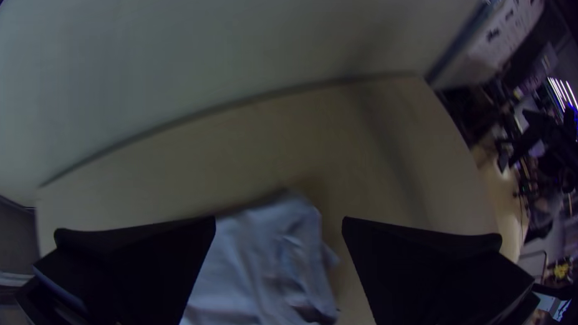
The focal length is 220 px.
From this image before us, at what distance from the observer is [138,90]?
28.1cm

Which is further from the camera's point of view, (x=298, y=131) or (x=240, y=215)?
(x=298, y=131)

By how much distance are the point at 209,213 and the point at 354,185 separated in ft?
0.870

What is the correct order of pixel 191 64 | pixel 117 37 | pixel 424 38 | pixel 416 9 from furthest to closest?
pixel 424 38 > pixel 416 9 > pixel 191 64 > pixel 117 37

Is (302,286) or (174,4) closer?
(174,4)

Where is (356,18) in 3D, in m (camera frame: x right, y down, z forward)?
(0.136, -0.283, 0.339)

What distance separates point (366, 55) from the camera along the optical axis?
0.460 m

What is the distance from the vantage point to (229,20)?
257mm

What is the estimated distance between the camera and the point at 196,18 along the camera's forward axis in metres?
0.229

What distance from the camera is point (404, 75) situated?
0.596m

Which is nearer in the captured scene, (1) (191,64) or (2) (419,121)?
(1) (191,64)

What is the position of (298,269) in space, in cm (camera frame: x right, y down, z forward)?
(1.7, 17.1, 31.4)

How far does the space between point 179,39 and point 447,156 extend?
670 mm

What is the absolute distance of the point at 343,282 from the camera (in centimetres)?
31.8

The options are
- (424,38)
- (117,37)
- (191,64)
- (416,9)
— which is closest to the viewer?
(117,37)

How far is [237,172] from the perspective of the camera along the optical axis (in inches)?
14.29

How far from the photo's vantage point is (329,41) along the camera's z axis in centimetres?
37.9

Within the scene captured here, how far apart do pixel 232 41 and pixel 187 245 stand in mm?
321

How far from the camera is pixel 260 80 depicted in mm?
410

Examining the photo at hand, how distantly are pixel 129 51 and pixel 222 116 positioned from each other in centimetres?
22.3

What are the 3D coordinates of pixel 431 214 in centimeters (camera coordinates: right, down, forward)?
(32.7, 11.7, 40.6)

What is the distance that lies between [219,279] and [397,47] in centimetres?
65.1

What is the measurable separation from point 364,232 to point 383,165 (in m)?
0.382
